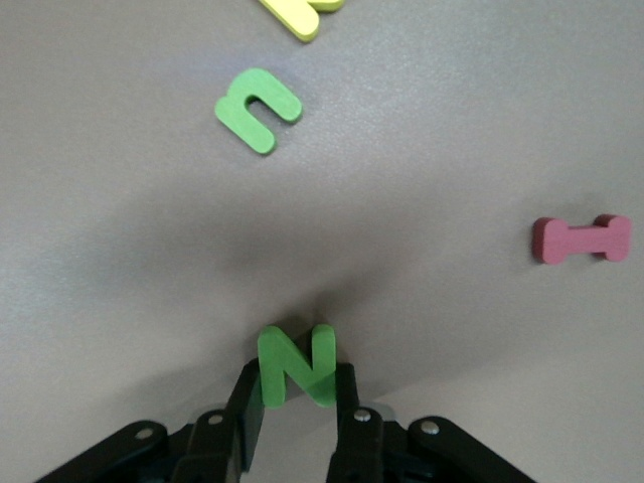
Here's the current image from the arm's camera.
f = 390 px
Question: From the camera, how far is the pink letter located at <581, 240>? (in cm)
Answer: about 14.1 centimetres

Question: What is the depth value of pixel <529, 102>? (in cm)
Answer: about 13.9 centimetres

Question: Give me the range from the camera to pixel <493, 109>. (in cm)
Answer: about 13.9 centimetres

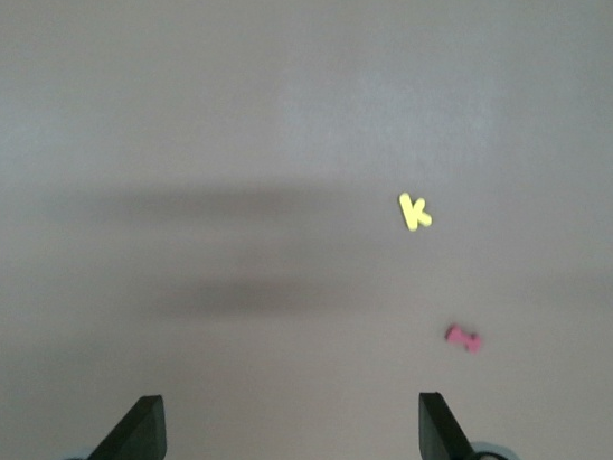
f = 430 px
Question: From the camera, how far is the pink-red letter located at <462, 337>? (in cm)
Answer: about 41.0 centimetres

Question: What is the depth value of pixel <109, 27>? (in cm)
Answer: about 38.5 centimetres

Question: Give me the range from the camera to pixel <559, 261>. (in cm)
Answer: about 40.2 centimetres

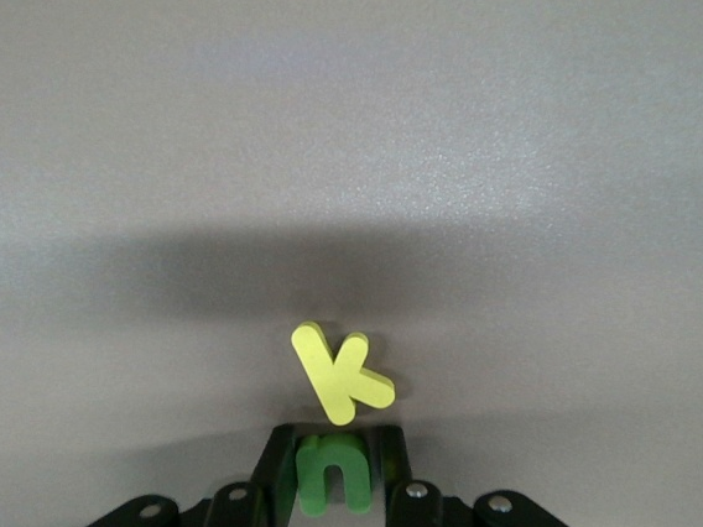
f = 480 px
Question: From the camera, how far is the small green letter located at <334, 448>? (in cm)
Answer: about 14.7 centimetres

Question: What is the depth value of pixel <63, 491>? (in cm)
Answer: about 15.9 centimetres

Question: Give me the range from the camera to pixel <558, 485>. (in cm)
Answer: about 15.0 centimetres

